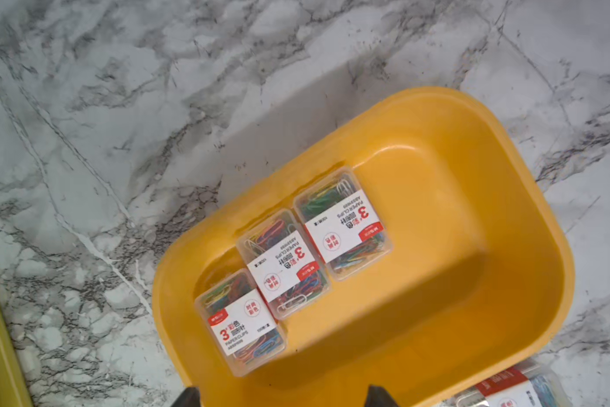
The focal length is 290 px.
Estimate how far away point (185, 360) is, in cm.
20.4
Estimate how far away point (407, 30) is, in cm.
22.2
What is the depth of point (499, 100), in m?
0.22
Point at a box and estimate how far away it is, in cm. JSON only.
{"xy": [508, 263], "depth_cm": 20.9}
